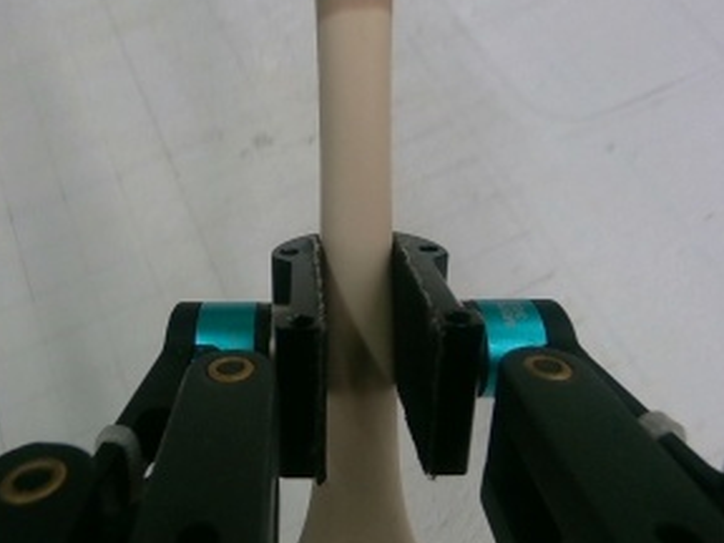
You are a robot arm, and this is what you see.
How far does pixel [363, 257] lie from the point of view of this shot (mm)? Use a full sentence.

Measured from the camera, pixel [363, 257] is 98 mm away.

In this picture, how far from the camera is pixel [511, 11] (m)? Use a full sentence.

Pixel [511, 11] sits 0.270 m from the camera.

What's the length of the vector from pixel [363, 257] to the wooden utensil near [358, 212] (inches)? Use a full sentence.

The distance of pixel [363, 257] from the wooden utensil near [358, 212] is about 0.3 in.

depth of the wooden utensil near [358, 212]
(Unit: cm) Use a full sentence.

The wooden utensil near [358, 212] lies at roughly 9.7 cm from the camera.

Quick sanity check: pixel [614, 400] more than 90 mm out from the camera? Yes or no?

no

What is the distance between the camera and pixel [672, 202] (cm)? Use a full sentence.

From the viewpoint of this photo, pixel [672, 202] is 23.8 cm away.

